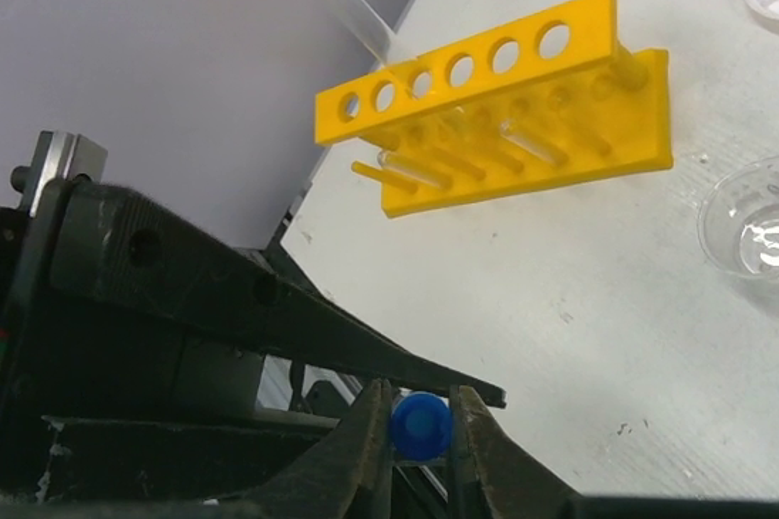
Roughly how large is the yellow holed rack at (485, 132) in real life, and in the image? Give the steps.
True span ≈ 24.3 cm
Opposite edges: (316, 135), (665, 73)
Span in the image = √((665 − 316)² + (135 − 73)²) = 354 px
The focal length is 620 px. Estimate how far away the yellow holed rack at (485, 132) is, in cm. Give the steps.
Depth = focal length × true span ÷ span in the image = 620 × 24.3 ÷ 354 = 42.6 cm
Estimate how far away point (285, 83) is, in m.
0.56
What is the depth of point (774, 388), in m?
0.35
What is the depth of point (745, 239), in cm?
36.2
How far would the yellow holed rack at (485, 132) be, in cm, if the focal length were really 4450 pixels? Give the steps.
Depth = focal length × true span ÷ span in the image = 4450 × 24.3 ÷ 354 = 305.5 cm
